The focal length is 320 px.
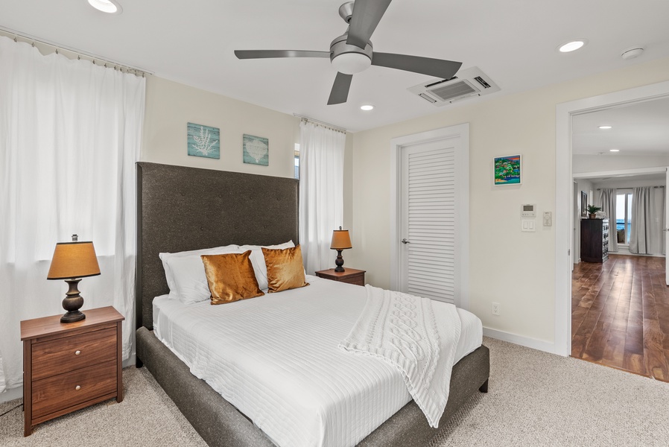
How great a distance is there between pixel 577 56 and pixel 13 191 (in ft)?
13.8

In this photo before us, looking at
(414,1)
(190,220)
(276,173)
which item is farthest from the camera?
(276,173)

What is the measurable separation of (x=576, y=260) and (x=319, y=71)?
917cm

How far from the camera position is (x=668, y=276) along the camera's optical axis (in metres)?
5.67

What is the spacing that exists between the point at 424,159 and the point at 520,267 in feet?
5.50

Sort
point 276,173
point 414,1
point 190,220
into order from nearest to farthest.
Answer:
point 414,1 < point 190,220 < point 276,173

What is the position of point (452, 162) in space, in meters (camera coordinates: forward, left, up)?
(3.80, -1.39, 0.73)

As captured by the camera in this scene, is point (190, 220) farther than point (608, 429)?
Yes

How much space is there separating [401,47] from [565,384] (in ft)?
9.26

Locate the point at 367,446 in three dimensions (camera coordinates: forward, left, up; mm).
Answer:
(1318, -136, -914)

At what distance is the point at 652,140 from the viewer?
5203 millimetres

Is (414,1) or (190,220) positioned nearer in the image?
(414,1)

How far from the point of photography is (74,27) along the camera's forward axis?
2.12 metres

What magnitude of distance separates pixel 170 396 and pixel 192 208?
1.52 metres

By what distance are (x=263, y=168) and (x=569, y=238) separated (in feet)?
10.3

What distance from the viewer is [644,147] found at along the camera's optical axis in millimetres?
5730

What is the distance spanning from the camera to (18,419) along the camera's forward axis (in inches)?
79.4

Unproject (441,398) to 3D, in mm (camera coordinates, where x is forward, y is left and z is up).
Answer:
(1656, -550, -903)

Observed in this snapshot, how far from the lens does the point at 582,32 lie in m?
2.16

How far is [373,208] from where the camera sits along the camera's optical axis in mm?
4543

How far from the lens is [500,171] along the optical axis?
11.0 ft

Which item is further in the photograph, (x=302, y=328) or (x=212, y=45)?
(x=212, y=45)

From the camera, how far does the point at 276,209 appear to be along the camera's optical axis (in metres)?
3.60
